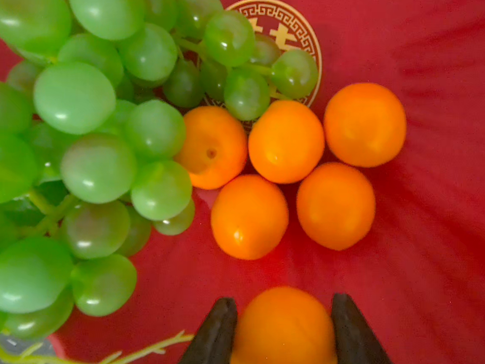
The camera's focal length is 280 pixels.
> Assess: is the glossy orange fake fruit at 250,208 too wide for a finger spread of 0.6 in? Return a boolean.
true
> To get the glossy orange fake fruit at 250,208 onto the fruit bowl at 483,4, is the required image direction down or up?
up
> To get to the glossy orange fake fruit at 250,208 in this view, which way must the fruit bowl at 483,4 slide, left or right?
left
